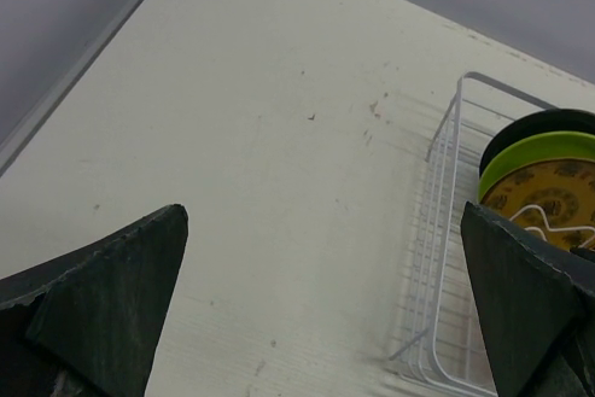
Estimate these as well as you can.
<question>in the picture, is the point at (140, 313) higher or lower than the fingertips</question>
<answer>lower</answer>
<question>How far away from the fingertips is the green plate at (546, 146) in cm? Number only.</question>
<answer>35.7</answer>
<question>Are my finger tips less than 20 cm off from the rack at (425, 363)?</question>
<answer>nope</answer>
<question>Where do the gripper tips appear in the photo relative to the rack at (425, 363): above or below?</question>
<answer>above</answer>
